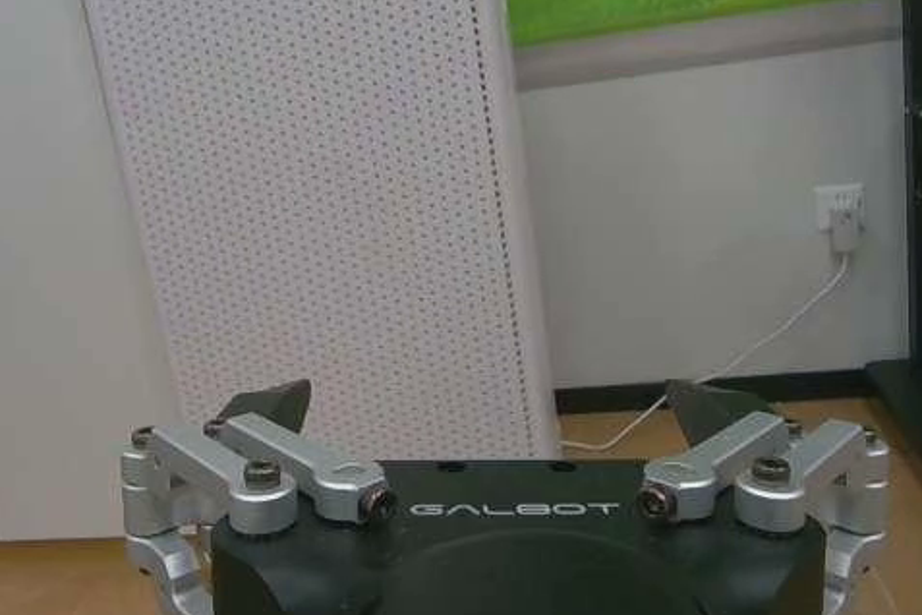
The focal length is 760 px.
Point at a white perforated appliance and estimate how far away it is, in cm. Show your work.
Pixel: (316, 151)
Endpoints: (127, 193), (519, 132)
Apparent span = √((519 - 127)² + (193 - 132)²) = 397 px
True span ≈ 54.7 cm
Depth = focal length × true span / apparent span = 760 × 54.7 / 397 = 104.7 cm
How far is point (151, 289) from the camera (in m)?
1.080
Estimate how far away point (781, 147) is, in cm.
141.4
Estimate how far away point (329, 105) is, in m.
0.983
